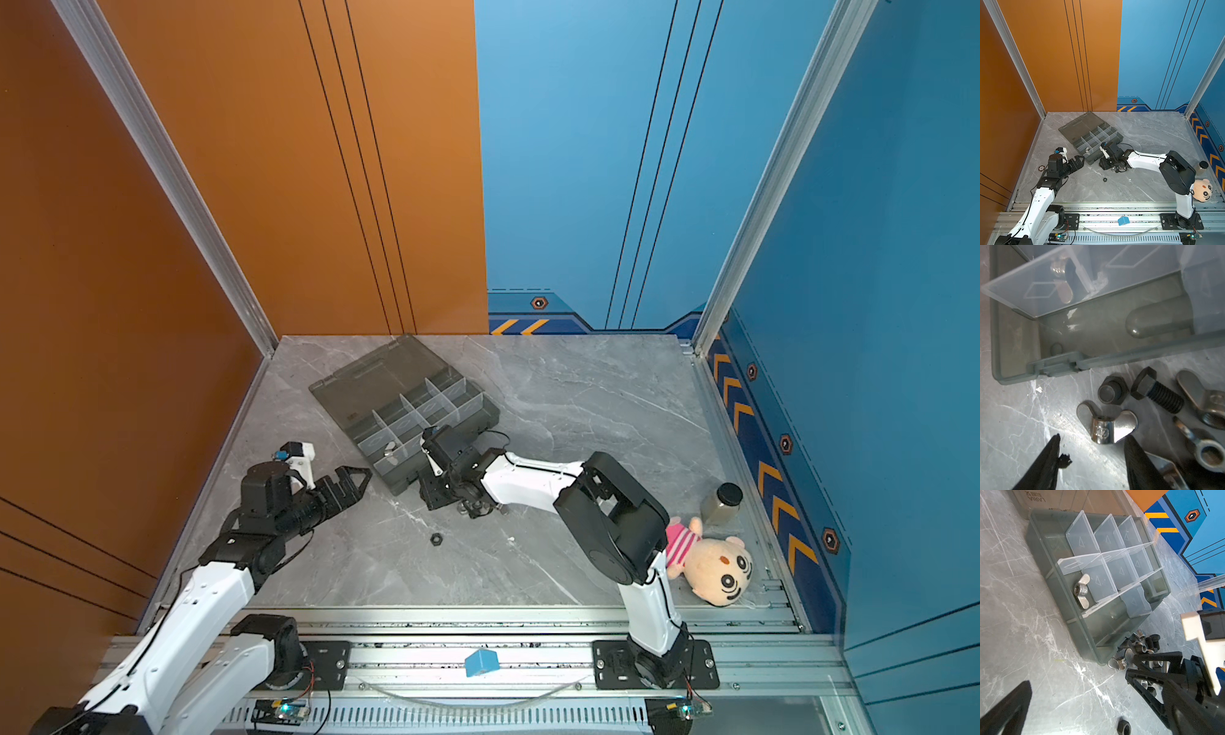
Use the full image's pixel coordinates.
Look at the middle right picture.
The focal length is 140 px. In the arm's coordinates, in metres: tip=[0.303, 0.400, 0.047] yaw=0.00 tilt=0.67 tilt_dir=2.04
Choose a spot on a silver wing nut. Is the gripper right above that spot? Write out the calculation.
Silver wing nut: pixel (1105, 425)
Going straight down, the gripper lands at: (1097, 434)
Gap right in the picture ≈ 0.007 m
Gap up in the picture ≈ 0.006 m
Picture right, in the arm's axes = (cos(yaw), sin(yaw)) = (cos(0.00), sin(0.00)) = (1.000, 0.000)
Picture up, in the arm's axes = (-sin(yaw), cos(yaw)) = (0.000, 1.000)
Move = gap right · picture right + gap up · picture up = 0.007 · (1.000, 0.000) + 0.006 · (0.000, 1.000) = (0.007, 0.006) m
New position = tip + move = (0.303, 0.400) + (0.007, 0.006) = (0.310, 0.406) m
Length of the move = √(0.007² + 0.006²) = 0.009 m
Lined up (within 0.02 m)? 0.009 < 0.02, so yes
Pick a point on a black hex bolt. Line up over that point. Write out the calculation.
Black hex bolt: pixel (1155, 391)
Going straight down, the gripper lands at: (1097, 434)
Gap right in the picture ≈ 0.044 m
Gap up in the picture ≈ 0.031 m
Picture right, in the arm's axes = (cos(yaw), sin(yaw)) = (cos(0.00), sin(0.00)) = (1.000, 0.000)
Picture up, in the arm's axes = (-sin(yaw), cos(yaw)) = (0.000, 1.000)
Move = gap right · picture right + gap up · picture up = 0.044 · (1.000, 0.000) + 0.031 · (0.000, 1.000) = (0.044, 0.031) m
New position = tip + move = (0.303, 0.400) + (0.044, 0.031) = (0.347, 0.431) m
Length of the move = √(0.044² + 0.031²) = 0.054 m
Lined up before the move (within 0.02 m)? 0.054 ≥ 0.02, so no
